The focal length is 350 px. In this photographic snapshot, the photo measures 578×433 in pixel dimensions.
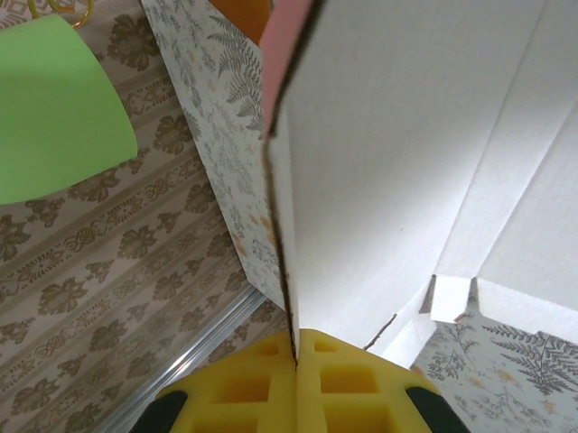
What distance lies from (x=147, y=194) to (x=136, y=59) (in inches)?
8.04

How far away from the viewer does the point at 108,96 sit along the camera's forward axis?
6.84 inches

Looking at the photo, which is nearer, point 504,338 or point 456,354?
point 504,338

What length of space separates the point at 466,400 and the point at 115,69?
0.630 m

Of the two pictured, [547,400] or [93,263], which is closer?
[547,400]

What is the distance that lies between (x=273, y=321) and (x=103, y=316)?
1.305 ft

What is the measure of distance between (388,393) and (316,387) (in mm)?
13

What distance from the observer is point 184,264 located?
0.708 metres

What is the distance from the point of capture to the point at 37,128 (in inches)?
6.34

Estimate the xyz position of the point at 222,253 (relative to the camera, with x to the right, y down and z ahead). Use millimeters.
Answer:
(-152, 81, 777)

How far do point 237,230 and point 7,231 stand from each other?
0.353 meters

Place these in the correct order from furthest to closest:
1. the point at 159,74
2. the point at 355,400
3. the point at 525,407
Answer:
1. the point at 159,74
2. the point at 525,407
3. the point at 355,400

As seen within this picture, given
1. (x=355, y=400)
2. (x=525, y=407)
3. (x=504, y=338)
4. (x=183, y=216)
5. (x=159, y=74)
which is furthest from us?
(x=183, y=216)

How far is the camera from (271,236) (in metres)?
0.584

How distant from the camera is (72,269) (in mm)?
531

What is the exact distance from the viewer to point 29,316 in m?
0.513

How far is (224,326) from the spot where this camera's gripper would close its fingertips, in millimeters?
824

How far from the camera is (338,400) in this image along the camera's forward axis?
6.0cm

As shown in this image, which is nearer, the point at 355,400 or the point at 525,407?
the point at 355,400

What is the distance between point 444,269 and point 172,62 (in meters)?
0.412

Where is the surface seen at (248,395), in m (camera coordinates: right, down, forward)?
(-0.009, 0.038, 0.073)

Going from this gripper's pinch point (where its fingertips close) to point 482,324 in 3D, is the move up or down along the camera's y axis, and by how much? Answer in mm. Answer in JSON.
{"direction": "down", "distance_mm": 70}

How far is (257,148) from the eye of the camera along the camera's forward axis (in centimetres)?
43.8

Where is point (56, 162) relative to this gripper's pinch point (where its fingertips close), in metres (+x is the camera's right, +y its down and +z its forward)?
(-0.119, -0.062, 0.081)

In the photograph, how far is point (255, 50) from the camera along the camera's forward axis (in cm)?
33.1

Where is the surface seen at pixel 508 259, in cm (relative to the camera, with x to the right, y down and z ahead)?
(13.8, 2.7, 22.2)

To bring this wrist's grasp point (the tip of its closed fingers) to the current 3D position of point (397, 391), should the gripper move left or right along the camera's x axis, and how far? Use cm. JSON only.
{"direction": "right", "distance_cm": 1.8}
